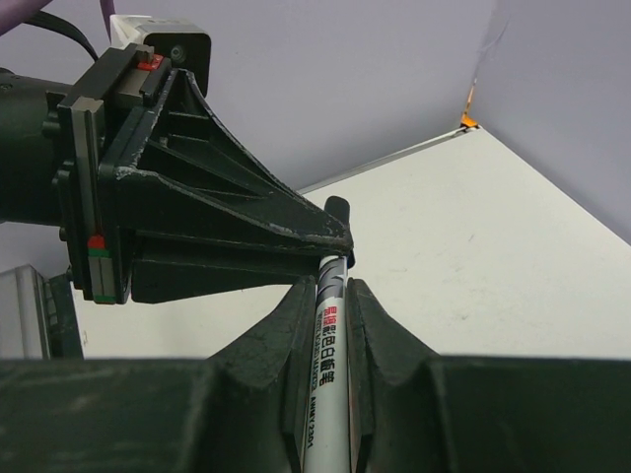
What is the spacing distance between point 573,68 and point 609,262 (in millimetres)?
274

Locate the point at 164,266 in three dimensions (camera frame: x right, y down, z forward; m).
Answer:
(-0.053, 0.011, 0.154)

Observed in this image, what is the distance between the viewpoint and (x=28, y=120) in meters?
0.148

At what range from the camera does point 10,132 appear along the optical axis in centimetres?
14.7

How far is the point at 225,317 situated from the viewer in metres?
0.527

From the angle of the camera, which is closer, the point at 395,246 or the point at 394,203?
the point at 395,246

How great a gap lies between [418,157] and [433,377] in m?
0.713

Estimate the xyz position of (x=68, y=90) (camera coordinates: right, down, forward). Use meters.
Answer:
(-0.090, -0.053, 0.159)

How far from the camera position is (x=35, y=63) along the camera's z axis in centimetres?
43.1

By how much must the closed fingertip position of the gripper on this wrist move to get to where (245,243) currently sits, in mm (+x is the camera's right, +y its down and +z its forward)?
(-29, -16, 2)

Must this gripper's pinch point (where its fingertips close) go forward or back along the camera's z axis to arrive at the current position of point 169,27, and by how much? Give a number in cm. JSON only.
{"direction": "forward", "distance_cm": 7.9}

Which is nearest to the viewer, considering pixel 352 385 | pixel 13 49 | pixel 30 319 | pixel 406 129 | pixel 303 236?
pixel 352 385

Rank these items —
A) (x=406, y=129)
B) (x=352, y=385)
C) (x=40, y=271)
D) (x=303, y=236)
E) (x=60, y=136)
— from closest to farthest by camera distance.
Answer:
(x=352, y=385) < (x=60, y=136) < (x=303, y=236) < (x=40, y=271) < (x=406, y=129)

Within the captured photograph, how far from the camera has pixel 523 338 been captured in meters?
0.493

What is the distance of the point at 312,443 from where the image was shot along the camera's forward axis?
3.46 inches

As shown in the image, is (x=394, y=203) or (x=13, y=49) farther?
(x=394, y=203)

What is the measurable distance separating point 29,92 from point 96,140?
0.160ft

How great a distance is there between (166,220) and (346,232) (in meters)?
0.064

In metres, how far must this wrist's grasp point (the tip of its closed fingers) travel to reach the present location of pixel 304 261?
0.017

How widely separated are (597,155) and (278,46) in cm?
46.8

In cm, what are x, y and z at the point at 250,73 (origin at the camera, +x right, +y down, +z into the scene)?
(-8.1, -20.6, 54.5)

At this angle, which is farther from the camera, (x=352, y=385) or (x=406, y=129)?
(x=406, y=129)

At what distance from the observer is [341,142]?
0.701 m

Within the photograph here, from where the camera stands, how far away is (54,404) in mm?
32

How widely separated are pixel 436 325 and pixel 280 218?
405mm

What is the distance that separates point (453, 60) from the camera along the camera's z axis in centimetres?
69.3

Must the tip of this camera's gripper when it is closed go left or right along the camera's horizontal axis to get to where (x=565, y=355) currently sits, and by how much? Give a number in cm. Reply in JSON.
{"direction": "right", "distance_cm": 28.5}
